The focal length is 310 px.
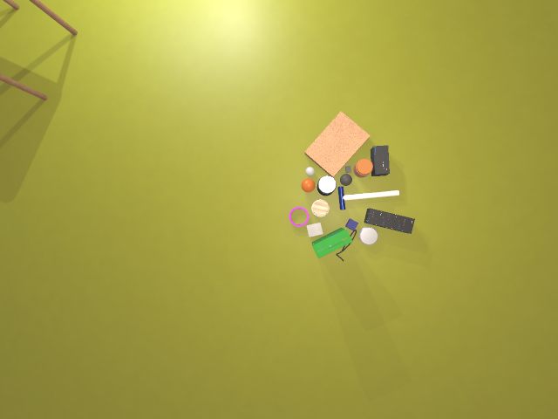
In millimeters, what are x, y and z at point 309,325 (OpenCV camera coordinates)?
(147, 550, 1477)

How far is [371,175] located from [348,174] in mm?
115

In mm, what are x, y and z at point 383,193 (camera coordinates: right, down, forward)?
(483, -75, 1441)

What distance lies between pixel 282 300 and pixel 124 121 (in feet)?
3.986

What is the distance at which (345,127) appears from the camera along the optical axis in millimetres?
1453

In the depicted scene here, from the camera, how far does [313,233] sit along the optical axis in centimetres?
144.8

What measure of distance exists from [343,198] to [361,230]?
0.552ft

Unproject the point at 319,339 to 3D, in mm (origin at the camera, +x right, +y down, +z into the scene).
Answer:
(192, 613, 1470)

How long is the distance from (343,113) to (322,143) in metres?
0.169

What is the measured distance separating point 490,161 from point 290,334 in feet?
4.029

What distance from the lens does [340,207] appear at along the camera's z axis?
1462mm

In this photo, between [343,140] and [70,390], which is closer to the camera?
[343,140]

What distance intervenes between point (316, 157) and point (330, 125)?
16.4cm

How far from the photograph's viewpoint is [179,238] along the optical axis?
5.107 ft

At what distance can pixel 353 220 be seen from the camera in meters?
1.434

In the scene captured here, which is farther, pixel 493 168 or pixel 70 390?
pixel 70 390

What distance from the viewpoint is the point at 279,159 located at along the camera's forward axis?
1.520 metres

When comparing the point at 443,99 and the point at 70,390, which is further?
the point at 70,390

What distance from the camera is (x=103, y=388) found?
1568mm

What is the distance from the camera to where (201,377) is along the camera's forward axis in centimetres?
152.0

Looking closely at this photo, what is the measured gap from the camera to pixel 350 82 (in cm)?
149.9
